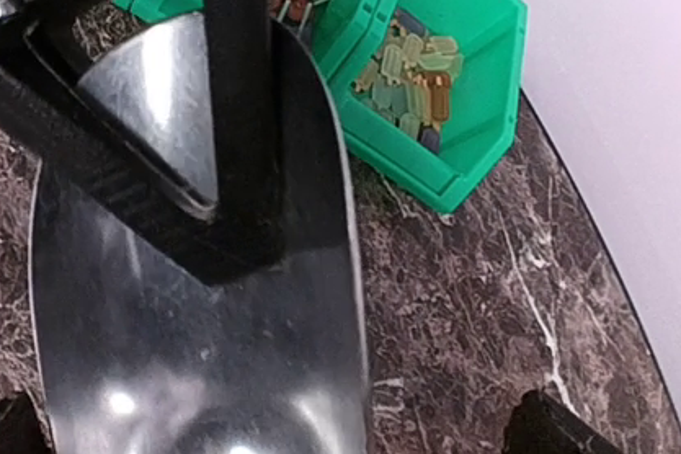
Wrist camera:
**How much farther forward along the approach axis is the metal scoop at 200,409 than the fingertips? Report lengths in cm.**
1.1 cm

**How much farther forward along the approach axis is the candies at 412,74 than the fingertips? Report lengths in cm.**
33.5 cm

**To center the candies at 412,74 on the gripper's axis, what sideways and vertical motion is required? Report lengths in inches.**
4.1 in to the right / 1.6 in down

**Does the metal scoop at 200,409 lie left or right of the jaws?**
Left

